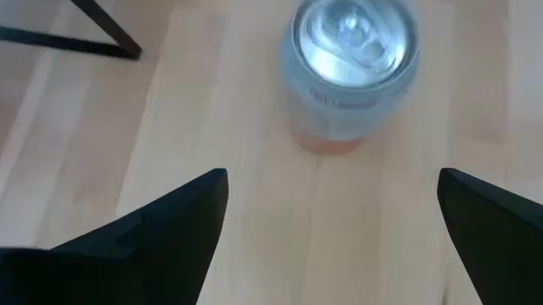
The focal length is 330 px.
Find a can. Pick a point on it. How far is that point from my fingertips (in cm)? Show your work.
Where the fingertips would meet: pixel (329, 182), depth ≈ 11.0 cm
Can: pixel (351, 38), depth ≈ 14.1 cm
Forward = object depth - fingertip depth = 14.1 - 11.0 = 3.1 cm
Right of the fingertips ≈ 1.2 cm
Down from the fingertips ≈ -5.6 cm
Distance = √(forward² + right² + down²) = √(3.1² + 1.2² + (-5.6)²) = 6.5 cm
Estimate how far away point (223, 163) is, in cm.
24.7
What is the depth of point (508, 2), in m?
0.285
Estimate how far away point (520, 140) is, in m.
0.257
